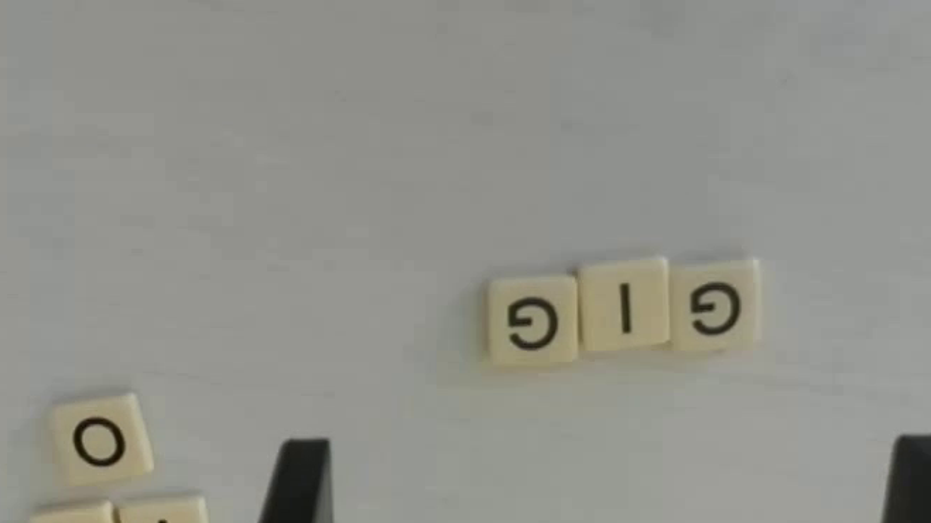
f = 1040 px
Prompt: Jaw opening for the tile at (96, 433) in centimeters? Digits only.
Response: 2

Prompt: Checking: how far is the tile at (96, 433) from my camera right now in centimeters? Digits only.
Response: 22

